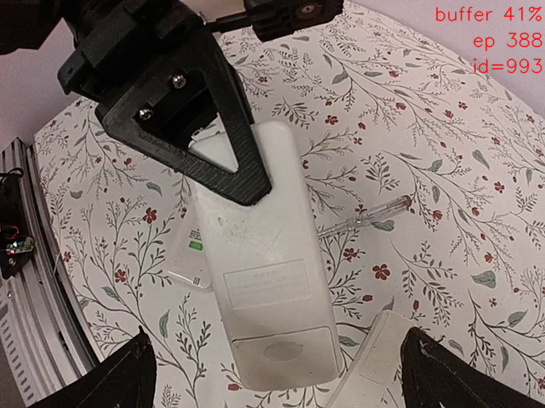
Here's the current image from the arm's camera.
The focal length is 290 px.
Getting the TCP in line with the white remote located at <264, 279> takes 0.5 cm left and 0.2 cm up.
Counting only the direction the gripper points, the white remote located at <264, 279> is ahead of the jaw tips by 3.8 cm.
